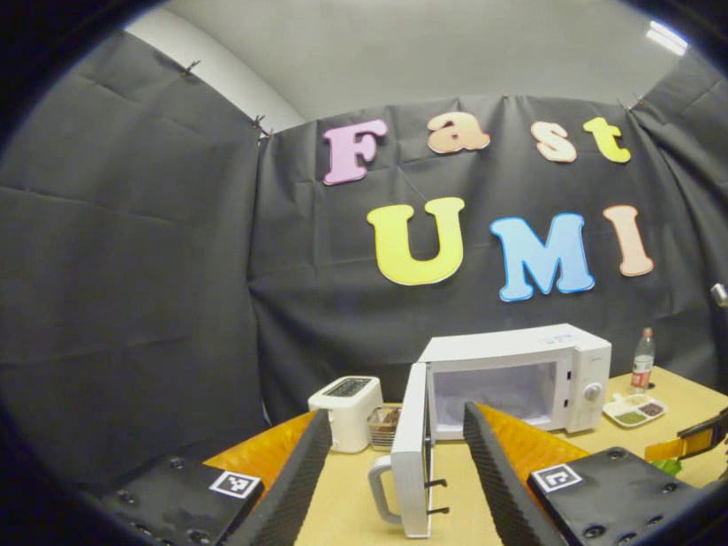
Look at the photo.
is the point at 512,119 nearer to camera compared to the point at 585,423
Yes or no? No.
Is the gap between the camera and the point at 581,291 smaller than 200cm? Yes or no? Yes.
In this image, which is closer: the point at 424,116 or the point at 491,207? The point at 491,207.
How far is the point at 420,137 from where the picture was taken? Approximately 107.8cm.
From where this photo was taken, how far away is the point at 327,208? Approximately 111.2cm.
